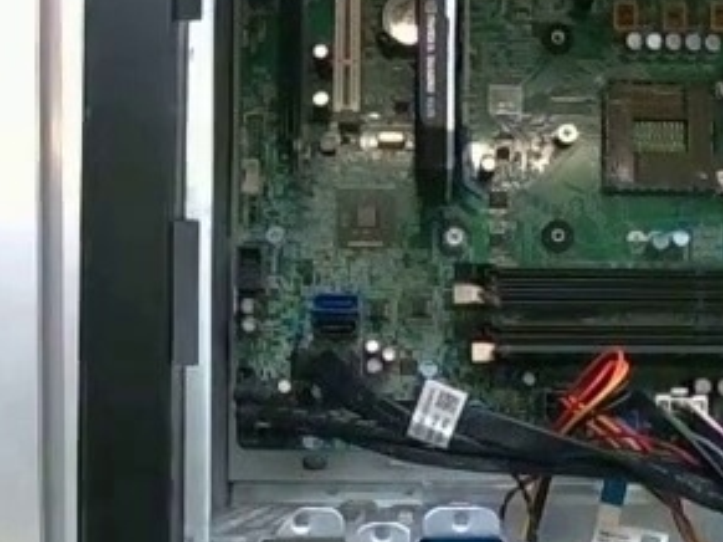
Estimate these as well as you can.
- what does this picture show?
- the inside of an open desktop computer, with a green motherboard and some cables running across it.
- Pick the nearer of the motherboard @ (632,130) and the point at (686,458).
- The point at (686,458).
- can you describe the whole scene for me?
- it's a view into an open computer case with a green circuit board inside. there are dark memory slots on the right, a cpu socket near the top right corner, and a bundle of black cables with a white label running across the lower part. some red, orange and yellow wires stick up at the lower right, and the black and silver edge of the case runs down the left side.
